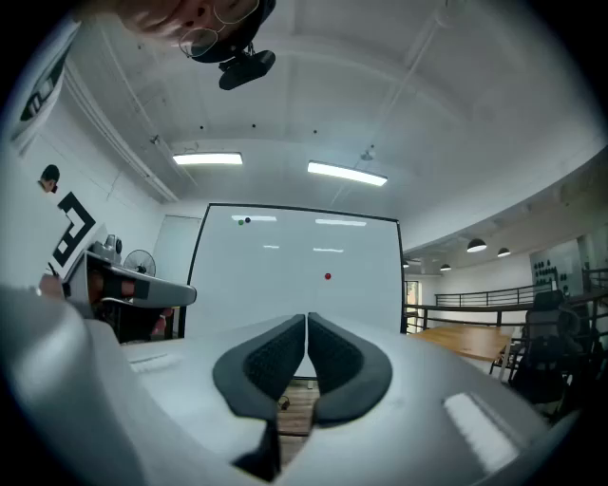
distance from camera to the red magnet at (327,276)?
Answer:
Roughly 0.679 m.
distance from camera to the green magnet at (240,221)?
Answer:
Roughly 0.730 m.
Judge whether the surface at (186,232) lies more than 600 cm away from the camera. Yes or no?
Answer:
No.
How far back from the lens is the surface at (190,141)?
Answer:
Roughly 1.809 m.
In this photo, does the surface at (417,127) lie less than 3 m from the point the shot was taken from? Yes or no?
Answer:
Yes.
